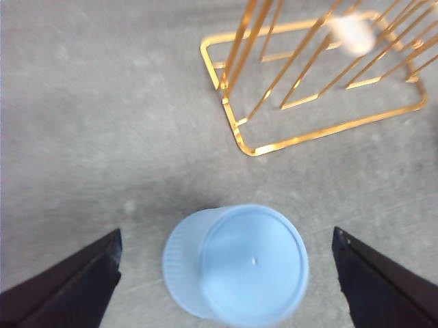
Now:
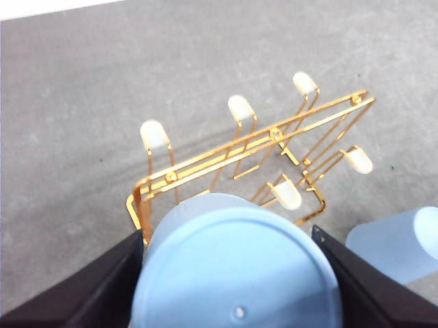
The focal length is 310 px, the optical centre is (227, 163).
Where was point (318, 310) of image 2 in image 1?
moved
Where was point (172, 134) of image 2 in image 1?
out of view
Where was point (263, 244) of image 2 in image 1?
moved
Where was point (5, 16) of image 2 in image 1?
out of view
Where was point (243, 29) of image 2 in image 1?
out of view
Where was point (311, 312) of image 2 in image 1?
moved
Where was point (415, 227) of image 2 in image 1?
out of view
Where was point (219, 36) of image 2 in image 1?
out of view
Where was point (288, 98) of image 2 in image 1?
out of view
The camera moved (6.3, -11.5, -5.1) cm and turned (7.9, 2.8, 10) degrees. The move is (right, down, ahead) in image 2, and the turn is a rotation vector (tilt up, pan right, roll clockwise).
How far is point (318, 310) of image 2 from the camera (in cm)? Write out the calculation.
Match in image 1: it moved, so can't triangulate
Depth by eye ≈ 9.0 cm
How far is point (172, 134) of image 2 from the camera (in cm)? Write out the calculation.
Match in image 1: out of view, so can't triangulate
Depth by eye ≈ 43.5 cm
